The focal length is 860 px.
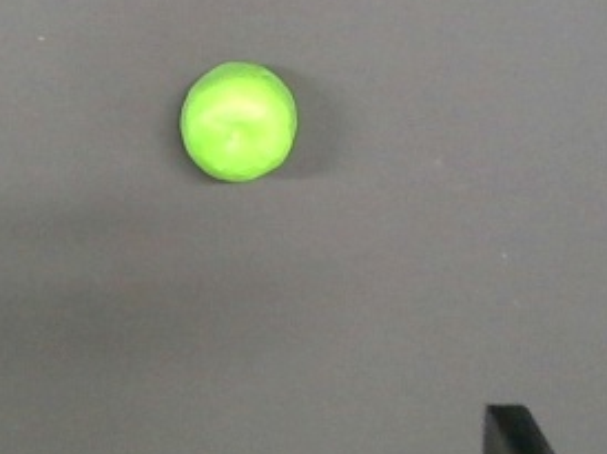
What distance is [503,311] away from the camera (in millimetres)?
658

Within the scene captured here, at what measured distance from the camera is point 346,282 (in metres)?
0.65

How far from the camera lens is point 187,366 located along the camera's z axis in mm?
666

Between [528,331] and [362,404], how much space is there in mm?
138

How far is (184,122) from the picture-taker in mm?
549

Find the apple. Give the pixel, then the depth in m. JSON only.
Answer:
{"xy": [238, 125], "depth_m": 0.535}

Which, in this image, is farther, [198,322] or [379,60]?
[198,322]

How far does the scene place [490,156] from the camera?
61.9cm

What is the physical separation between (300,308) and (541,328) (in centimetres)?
18.3

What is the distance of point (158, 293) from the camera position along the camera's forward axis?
64.6 centimetres

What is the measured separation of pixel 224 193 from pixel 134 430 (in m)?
0.21

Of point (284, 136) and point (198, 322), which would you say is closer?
point (284, 136)

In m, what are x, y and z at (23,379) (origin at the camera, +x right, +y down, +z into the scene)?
(-0.215, 0.117, 0.666)

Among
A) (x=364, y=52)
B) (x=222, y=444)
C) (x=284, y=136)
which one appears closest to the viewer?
(x=284, y=136)

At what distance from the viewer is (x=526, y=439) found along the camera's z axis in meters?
0.14

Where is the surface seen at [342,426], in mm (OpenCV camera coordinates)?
(29, 153, 685)

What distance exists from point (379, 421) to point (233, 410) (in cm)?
11.3

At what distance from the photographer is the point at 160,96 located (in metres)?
0.60
